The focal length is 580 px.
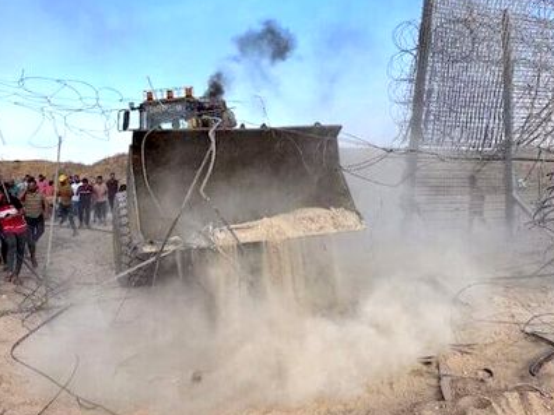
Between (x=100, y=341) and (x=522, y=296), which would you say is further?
(x=522, y=296)

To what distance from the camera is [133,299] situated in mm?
7332

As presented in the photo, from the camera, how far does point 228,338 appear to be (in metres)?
5.65

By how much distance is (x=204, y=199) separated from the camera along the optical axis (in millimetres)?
6681

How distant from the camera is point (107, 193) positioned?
1756 centimetres

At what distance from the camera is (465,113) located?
9.00m

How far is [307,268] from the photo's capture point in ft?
20.8

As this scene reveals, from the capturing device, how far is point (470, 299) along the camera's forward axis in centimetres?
690

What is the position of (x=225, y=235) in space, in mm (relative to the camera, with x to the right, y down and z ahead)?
(-564, 298, 6166)

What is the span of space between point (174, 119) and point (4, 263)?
365 centimetres

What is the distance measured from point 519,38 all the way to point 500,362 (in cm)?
557

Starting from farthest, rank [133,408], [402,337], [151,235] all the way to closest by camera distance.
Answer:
[151,235]
[402,337]
[133,408]

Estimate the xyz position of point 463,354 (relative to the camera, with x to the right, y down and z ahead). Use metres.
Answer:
(1.56, 1.24, 5.13)

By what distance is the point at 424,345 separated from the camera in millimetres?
5352

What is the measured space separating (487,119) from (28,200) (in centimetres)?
785

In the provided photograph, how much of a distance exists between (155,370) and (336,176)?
3.32m

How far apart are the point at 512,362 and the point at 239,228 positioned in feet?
9.59

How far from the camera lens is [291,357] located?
5.10 metres

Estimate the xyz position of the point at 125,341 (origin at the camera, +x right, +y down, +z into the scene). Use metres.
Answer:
(-1.61, 1.41, 5.97)

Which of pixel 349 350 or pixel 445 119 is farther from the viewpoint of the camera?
pixel 445 119

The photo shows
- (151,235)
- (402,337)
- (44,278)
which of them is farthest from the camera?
(44,278)

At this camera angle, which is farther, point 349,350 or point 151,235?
point 151,235

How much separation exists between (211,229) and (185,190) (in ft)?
3.30
